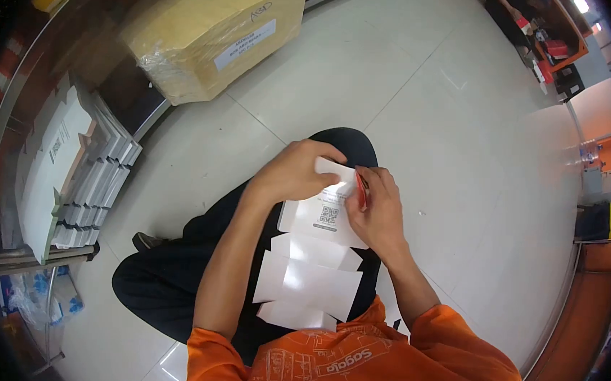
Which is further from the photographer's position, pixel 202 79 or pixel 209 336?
pixel 202 79

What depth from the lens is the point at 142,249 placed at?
0.39 meters

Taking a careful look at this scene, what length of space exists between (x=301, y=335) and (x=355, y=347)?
0.10 metres

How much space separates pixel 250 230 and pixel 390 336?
1.085ft

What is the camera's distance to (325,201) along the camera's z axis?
14.23 inches

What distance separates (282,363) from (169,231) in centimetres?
39.4

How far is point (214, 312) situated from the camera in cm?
23.9

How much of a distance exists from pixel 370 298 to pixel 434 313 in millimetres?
157

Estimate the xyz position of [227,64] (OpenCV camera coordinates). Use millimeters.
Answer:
(-157, -251, 369)

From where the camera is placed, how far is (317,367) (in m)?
0.27

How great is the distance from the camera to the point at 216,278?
0.793ft

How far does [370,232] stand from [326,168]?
0.413 ft

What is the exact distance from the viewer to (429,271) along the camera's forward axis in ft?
1.87

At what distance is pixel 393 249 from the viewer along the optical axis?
286 millimetres

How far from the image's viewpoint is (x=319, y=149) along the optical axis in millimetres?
297

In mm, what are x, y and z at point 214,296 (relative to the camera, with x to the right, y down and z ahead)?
(-116, 134, 240)

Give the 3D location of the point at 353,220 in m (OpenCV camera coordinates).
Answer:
(0.068, 0.043, 0.307)

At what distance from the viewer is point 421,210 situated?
589 millimetres

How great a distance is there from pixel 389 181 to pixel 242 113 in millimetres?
435
